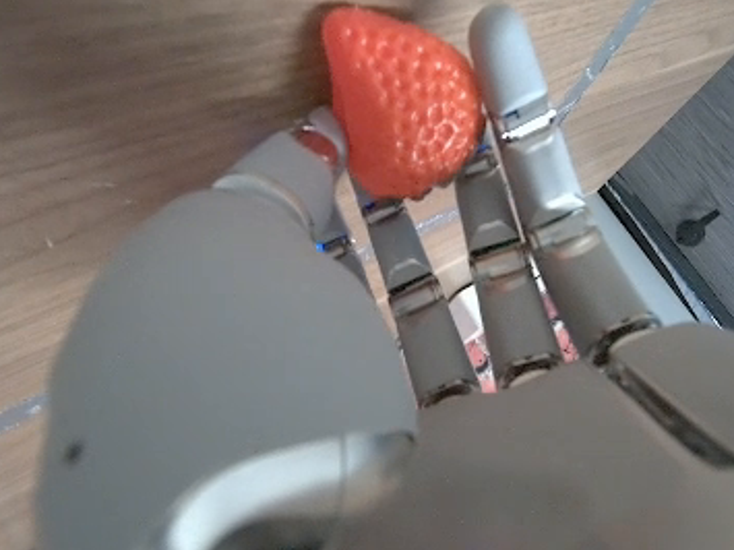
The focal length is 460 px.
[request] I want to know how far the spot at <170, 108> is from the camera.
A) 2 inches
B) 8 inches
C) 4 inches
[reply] C
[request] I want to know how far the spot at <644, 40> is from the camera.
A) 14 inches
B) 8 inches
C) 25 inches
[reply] B
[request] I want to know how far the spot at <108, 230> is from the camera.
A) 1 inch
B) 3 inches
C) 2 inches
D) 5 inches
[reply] D
